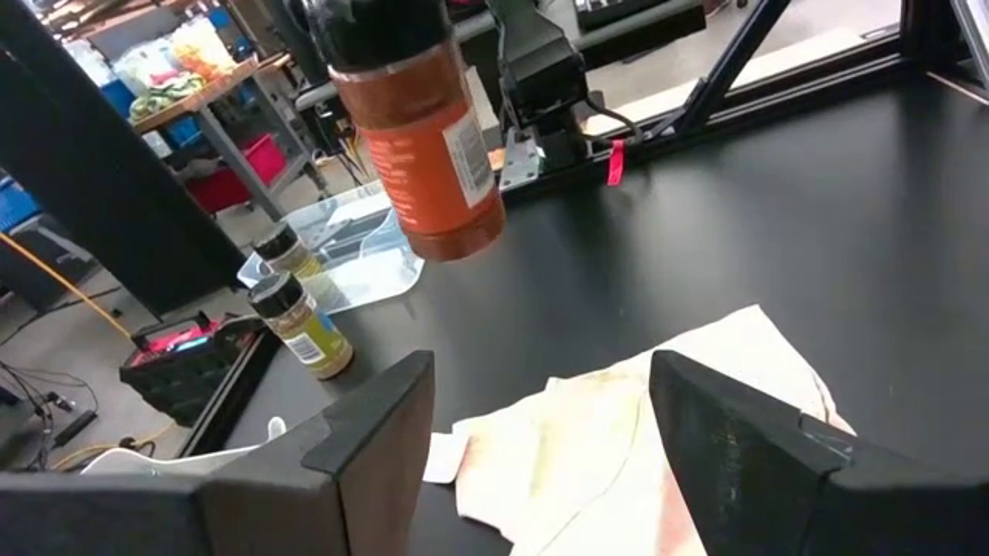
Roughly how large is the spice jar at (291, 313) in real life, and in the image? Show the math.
Actual size ≈ 11.0 cm
Endpoints: (263, 278), (339, 371)
Size in pixels = √((339 − 263)² + (371 − 278)²) = 120 px
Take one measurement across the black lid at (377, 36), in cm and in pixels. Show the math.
Actual size ≈ 4.4 cm
Endpoints: (312, 36), (448, 36)
Size in pixels = 448 − 312 = 136 px
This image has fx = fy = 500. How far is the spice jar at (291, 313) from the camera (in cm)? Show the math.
Depth = focal length × actual size ÷ size in pixels = 500 × 11.0 ÷ 120 = 45.8 cm
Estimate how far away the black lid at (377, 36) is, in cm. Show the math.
Depth = focal length × actual size ÷ size in pixels = 500 × 4.4 ÷ 136 = 16.2 cm
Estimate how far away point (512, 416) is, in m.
0.350
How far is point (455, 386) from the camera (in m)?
0.403
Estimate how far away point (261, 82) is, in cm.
309.2
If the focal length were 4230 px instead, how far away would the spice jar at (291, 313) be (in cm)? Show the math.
Depth = focal length × actual size ÷ size in pixels = 4230 × 11.0 ÷ 120 = 387.8 cm
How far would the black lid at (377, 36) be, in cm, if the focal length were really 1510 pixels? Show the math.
Depth = focal length × actual size ÷ size in pixels = 1510 × 4.4 ÷ 136 = 48.9 cm
